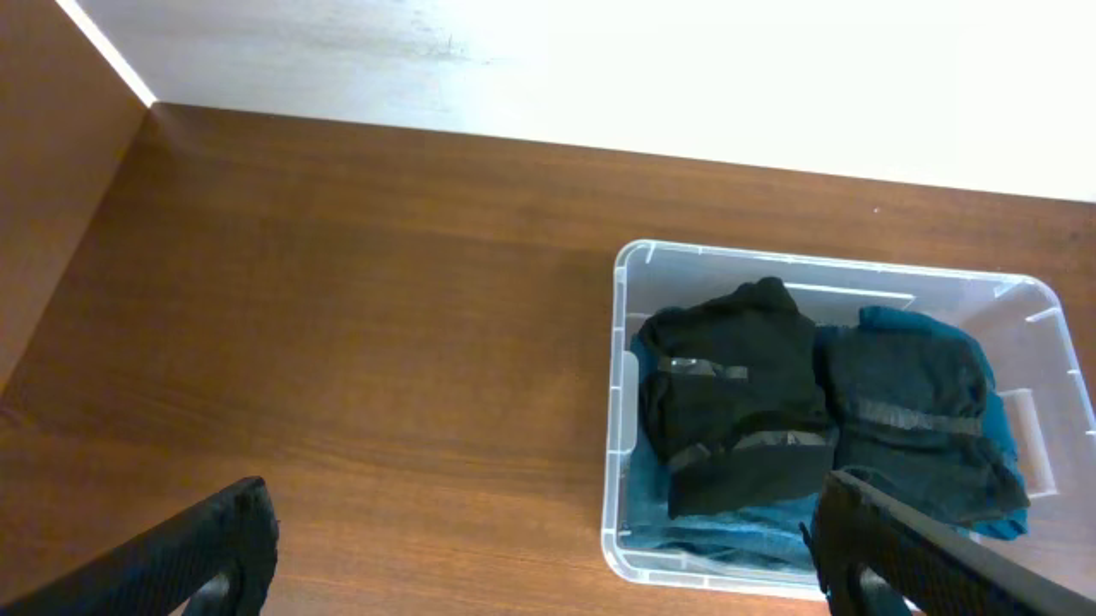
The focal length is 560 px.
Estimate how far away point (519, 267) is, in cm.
63.4
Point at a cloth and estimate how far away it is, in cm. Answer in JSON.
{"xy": [881, 319], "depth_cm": 51.3}
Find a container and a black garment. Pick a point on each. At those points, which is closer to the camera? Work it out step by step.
Container: at (1002, 307), depth ≈ 51.9 cm
Black garment: at (737, 420), depth ≈ 44.6 cm
Depths: 44.6 < 51.9
Closer: black garment
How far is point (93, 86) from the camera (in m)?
0.635
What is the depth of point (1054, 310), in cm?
48.2
